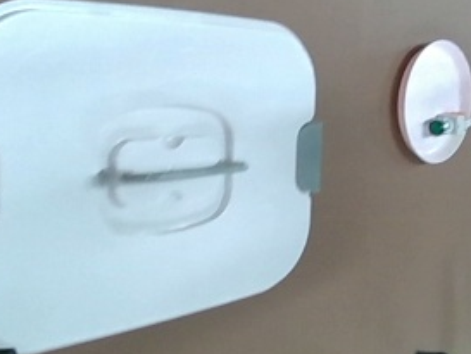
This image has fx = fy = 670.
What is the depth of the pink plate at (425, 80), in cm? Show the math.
Actual span ≈ 18.2 cm
Edge pixels: (435, 42), (435, 163)
Span in pixels = 163 - 42 = 121 px
Depth = focal length × actual span / span in pixels = 670 × 18.2 / 121 = 100.8 cm
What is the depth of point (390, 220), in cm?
97.7
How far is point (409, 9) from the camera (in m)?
0.960
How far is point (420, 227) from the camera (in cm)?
103.3
